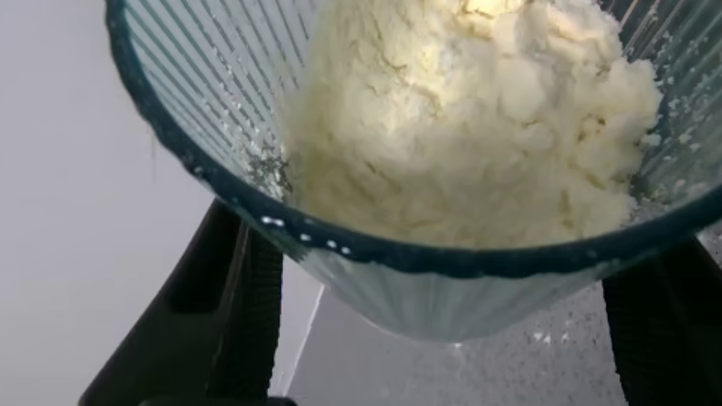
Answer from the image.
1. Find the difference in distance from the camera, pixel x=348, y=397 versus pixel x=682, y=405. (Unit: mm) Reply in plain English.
Estimated 619 millimeters.
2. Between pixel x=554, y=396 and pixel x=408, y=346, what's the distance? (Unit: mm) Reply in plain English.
204 millimeters or so.
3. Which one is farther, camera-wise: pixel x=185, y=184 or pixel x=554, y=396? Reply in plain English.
Pixel x=185, y=184 is further away.
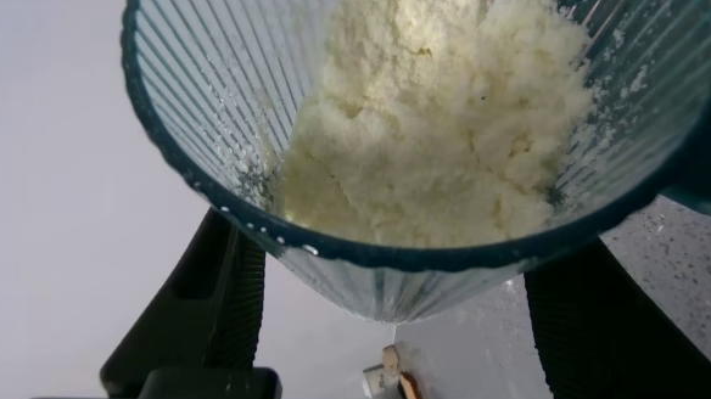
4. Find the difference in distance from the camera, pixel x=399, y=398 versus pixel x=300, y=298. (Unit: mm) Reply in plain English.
Estimated 334 millimeters.
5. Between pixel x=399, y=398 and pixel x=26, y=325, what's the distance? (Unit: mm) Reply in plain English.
1001 millimeters or so.
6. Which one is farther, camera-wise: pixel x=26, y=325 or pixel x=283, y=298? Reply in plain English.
Pixel x=283, y=298 is further away.
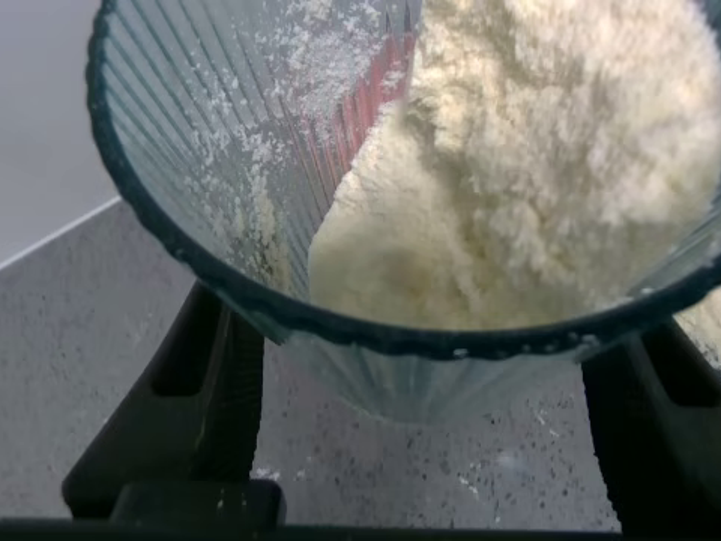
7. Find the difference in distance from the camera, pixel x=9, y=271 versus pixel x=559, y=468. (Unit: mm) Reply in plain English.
Estimated 172 millimeters.
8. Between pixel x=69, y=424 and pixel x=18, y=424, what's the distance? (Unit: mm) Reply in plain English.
46 millimeters or so.
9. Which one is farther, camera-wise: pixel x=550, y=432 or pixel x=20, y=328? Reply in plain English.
Pixel x=20, y=328 is further away.
